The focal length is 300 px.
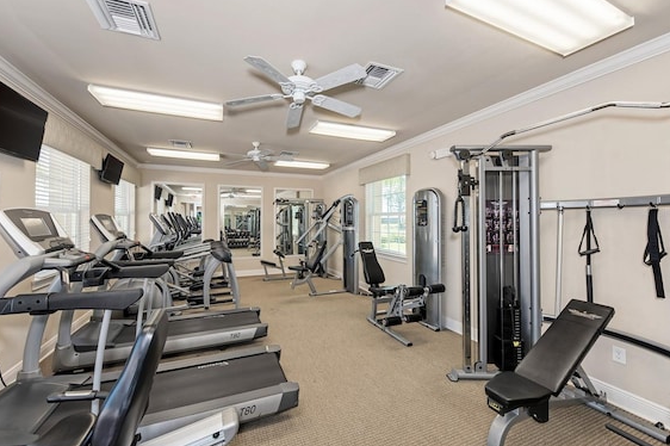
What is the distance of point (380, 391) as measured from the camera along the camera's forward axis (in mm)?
2395

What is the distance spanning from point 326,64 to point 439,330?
320cm

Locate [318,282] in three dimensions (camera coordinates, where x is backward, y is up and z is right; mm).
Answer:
(-6294, -1225, -367)

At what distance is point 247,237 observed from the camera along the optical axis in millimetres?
7255

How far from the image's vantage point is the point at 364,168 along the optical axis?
5475 millimetres

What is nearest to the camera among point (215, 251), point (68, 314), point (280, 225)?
point (68, 314)

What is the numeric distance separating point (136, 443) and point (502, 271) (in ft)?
9.12

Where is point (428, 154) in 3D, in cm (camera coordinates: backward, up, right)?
(-400, 92, 122)

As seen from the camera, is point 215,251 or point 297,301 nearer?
point 215,251

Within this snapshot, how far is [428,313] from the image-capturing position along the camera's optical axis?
390 centimetres

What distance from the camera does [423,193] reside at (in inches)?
154

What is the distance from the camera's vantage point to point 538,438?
1957mm

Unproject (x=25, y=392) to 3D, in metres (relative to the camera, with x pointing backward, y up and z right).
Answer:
(-1.66, -0.98, -1.80)

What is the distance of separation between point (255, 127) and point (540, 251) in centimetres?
321

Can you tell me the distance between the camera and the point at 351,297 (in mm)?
5123

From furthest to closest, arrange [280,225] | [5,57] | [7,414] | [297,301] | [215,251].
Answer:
[280,225], [297,301], [215,251], [5,57], [7,414]

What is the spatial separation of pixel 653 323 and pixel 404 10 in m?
2.54

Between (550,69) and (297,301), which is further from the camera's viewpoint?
(297,301)

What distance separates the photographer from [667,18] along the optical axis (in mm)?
1777

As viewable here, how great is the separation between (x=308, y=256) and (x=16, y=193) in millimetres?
5017

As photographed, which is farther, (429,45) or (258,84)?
(258,84)

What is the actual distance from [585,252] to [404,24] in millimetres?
1944

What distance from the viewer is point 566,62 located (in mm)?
2232
